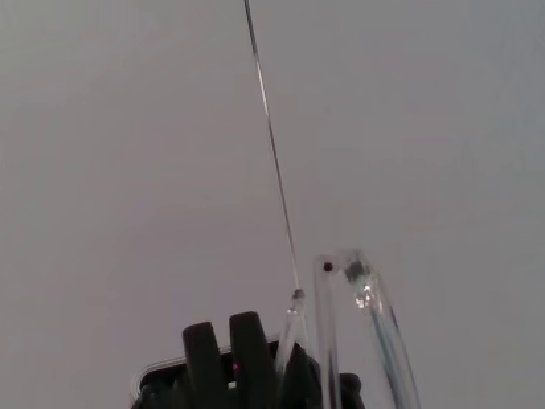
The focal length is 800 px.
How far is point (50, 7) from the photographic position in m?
0.796

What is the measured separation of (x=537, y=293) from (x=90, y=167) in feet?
1.421

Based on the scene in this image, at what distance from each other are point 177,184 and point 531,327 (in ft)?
1.150

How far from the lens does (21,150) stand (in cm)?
76.2

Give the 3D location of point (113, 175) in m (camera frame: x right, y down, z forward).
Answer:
(-0.152, -0.028, 0.759)

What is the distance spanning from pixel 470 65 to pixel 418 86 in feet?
0.183

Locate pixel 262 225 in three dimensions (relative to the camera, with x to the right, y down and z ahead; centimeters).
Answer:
(-0.9, 2.0, 75.3)

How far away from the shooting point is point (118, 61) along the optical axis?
785mm

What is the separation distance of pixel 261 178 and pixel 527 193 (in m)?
0.252

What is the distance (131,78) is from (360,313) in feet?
1.035

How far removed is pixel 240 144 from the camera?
77.0cm

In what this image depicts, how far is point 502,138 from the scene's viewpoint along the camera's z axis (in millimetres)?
781

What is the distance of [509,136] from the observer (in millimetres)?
782

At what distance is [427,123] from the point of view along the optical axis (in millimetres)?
781

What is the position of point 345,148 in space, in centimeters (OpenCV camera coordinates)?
(7.1, -5.4, 77.2)

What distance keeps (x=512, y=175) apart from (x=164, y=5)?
0.379 m

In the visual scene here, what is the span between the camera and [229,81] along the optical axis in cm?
78.4

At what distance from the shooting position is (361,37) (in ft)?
2.617
